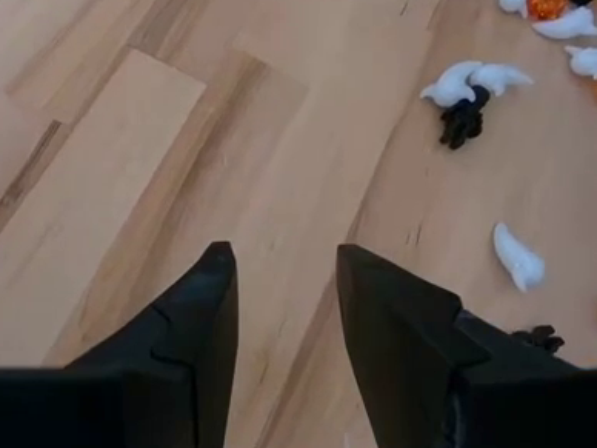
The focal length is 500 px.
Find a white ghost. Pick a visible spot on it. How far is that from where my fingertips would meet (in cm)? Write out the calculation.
Where the fingertips would meet: at (299, 271), depth ~ 11.0 cm
White ghost: at (576, 25), depth ~ 27.7 cm
Ahead = object depth - fingertip depth = 27.7 - 11.0 = 16.7 cm
Right of the fingertips ~ 17.1 cm
Down from the fingertips ~ -10.8 cm
Total distance = sqrt(ahead**2 + right**2 + down**2) = sqrt(16.7**2 + 17.1**2 + (-10.8)**2) = 26.2 cm
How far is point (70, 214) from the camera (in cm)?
22.1
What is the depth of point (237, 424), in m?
0.203
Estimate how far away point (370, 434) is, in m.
0.208
